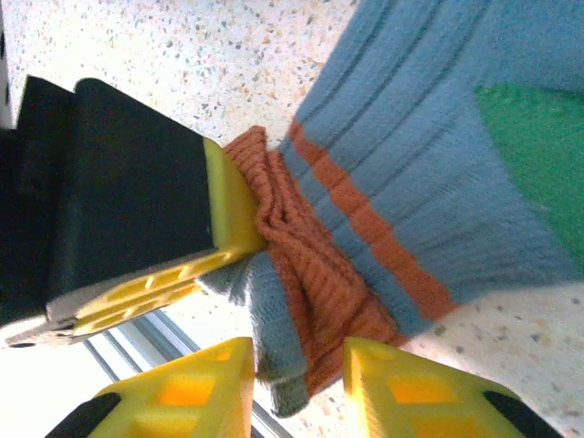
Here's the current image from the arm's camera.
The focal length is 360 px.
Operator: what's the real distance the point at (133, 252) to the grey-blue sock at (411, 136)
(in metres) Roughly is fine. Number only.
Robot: 0.08
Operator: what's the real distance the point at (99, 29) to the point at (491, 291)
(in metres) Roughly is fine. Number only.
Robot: 0.23
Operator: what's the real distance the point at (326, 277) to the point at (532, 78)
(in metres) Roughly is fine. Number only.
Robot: 0.07
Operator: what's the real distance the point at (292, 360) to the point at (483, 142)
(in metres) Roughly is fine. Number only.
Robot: 0.08
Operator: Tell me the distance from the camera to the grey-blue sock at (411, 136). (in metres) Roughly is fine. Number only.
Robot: 0.10
